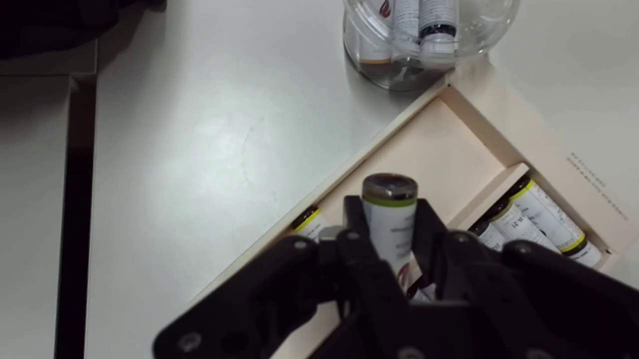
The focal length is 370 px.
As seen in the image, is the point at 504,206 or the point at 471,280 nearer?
the point at 471,280

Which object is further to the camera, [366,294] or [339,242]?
[339,242]

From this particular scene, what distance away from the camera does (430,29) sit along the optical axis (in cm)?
24.8

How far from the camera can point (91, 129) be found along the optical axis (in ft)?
0.950

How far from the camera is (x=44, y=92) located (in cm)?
28.9

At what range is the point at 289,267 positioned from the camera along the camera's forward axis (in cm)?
10.8

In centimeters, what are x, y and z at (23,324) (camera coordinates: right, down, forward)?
(-21.0, 10.1, 25.8)

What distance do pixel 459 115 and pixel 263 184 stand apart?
167 mm

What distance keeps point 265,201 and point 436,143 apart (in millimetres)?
145

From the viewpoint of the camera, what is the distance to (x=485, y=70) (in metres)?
0.282

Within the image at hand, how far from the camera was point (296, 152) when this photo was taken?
29.1cm

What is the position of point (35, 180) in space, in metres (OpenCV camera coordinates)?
(-0.216, -0.001, 0.276)

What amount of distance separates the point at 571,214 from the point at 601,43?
0.168 m

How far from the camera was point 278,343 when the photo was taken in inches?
4.34

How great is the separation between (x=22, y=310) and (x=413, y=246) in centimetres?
27.7

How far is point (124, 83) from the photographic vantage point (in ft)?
0.966

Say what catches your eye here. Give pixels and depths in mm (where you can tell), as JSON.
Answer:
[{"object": "pale wooden tray", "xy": [432, 152], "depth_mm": 296}, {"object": "bottle", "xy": [390, 222], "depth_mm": 160}, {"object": "clear round container", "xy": [429, 36]}]

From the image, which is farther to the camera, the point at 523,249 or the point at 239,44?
the point at 239,44
